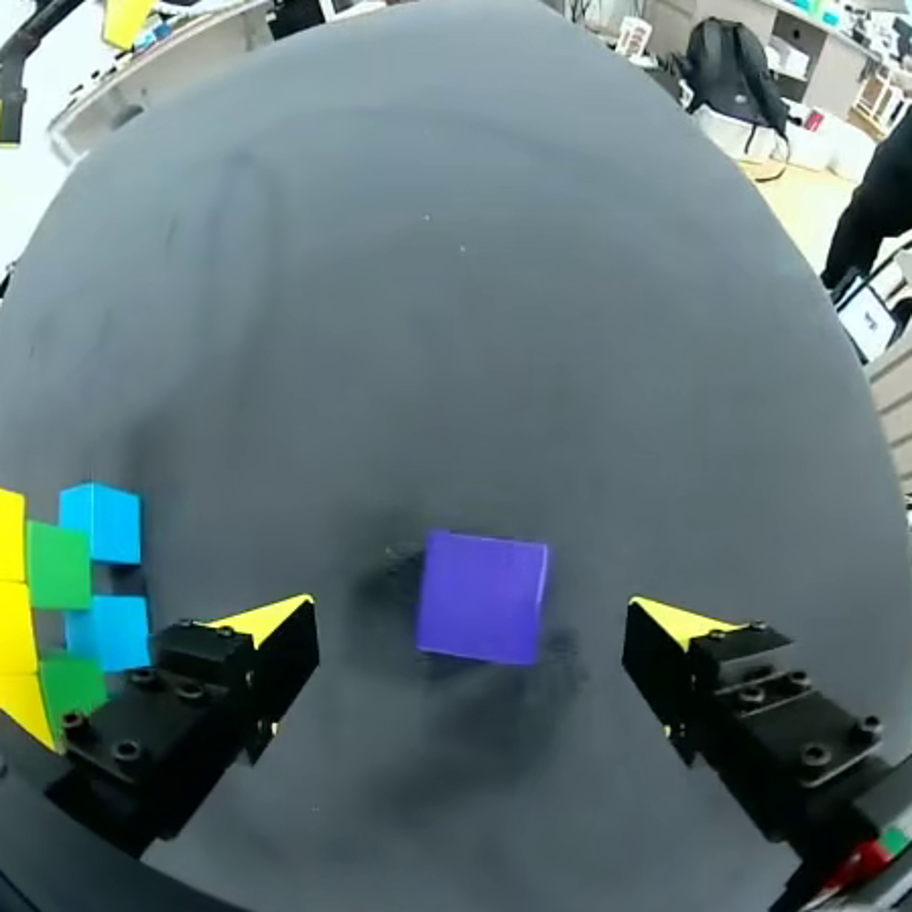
the purple cube seen at (482, 581) - width - 0.030 m.
